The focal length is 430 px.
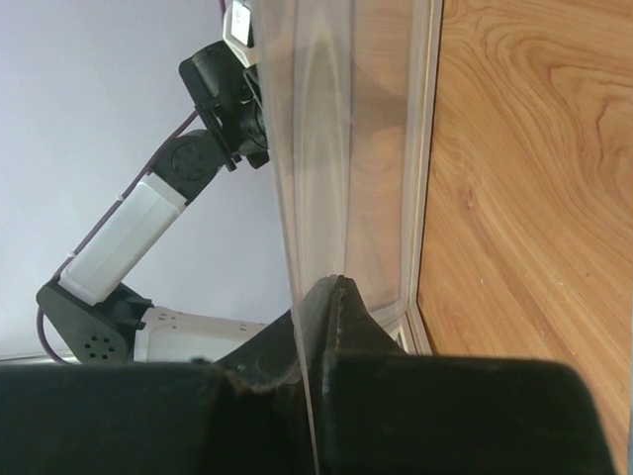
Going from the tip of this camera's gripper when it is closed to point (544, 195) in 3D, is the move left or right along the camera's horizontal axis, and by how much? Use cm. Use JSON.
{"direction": "right", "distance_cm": 10.3}

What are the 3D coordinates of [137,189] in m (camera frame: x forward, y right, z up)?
(0.480, -0.195, 0.053)

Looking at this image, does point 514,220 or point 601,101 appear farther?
point 514,220

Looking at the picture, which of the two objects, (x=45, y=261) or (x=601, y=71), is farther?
(x=45, y=261)

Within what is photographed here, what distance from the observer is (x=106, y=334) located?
523 millimetres

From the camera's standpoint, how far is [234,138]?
1.522ft

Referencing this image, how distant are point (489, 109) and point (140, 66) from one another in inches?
22.99

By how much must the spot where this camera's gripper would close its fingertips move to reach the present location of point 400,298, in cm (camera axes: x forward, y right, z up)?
(30.3, 8.6, -4.8)

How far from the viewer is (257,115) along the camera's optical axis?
0.45m

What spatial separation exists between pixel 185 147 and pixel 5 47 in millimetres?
395

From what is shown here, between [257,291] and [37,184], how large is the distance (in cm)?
44.3

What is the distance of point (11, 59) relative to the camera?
0.64 m

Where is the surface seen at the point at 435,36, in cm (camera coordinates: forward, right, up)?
(31.4, 9.1, 15.3)

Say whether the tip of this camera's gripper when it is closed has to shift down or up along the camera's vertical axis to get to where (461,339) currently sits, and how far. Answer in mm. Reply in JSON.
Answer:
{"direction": "down", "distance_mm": 62}

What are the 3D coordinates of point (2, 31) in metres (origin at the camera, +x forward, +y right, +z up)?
(0.622, -0.440, 0.291)

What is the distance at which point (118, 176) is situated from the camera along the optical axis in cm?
75.7

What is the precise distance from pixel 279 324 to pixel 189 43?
0.65m

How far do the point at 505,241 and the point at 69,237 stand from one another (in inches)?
32.11

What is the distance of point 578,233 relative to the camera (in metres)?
0.17

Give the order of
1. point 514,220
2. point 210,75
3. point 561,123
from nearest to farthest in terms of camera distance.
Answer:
1. point 561,123
2. point 514,220
3. point 210,75

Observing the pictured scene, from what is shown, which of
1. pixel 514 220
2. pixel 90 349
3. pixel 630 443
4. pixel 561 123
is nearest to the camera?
pixel 630 443

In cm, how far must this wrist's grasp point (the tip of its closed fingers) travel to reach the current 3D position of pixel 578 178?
11.3

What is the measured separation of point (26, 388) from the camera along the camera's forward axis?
34mm

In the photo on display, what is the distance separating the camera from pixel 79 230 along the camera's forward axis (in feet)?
2.67

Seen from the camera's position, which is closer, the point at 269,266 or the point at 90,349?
the point at 90,349

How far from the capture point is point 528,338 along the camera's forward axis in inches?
8.53
